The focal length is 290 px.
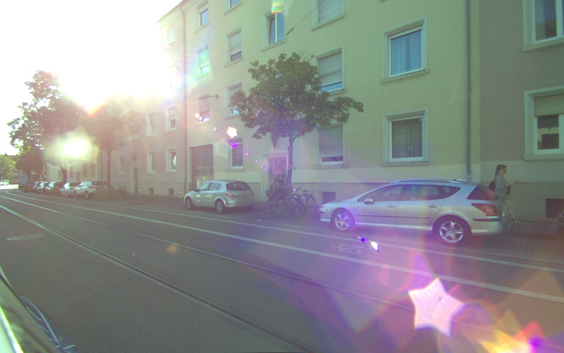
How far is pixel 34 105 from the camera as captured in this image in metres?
29.5

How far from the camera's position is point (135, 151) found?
1064 inches

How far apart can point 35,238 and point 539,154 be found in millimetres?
14068

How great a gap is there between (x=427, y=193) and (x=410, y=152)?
486 centimetres

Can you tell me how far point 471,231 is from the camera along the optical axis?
20.8ft

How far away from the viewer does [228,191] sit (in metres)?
12.6

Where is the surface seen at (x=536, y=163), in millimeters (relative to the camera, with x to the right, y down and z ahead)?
(7479, -340, 8471)

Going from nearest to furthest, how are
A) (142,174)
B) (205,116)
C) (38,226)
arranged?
(38,226) → (205,116) → (142,174)

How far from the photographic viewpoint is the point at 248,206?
12.9 metres

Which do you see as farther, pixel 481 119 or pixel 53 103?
pixel 53 103

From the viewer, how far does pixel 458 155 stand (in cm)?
977

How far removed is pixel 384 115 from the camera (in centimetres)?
1140

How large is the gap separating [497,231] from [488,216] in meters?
0.34

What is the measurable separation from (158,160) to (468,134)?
21.5 m

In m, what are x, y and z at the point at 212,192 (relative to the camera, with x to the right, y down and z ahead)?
(-2.89, 0.73, 13.03)

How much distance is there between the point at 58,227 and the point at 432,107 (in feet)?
44.0

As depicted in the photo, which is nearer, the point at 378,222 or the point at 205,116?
the point at 378,222

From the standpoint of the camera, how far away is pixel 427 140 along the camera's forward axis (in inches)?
409

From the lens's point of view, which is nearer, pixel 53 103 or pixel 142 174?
pixel 142 174

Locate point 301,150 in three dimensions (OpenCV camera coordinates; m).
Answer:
(1.17, -1.19, 14.09)

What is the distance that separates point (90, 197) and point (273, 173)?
17.2 meters

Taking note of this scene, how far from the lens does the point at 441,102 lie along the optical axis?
10113 mm

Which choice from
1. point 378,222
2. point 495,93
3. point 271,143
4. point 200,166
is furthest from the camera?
point 200,166
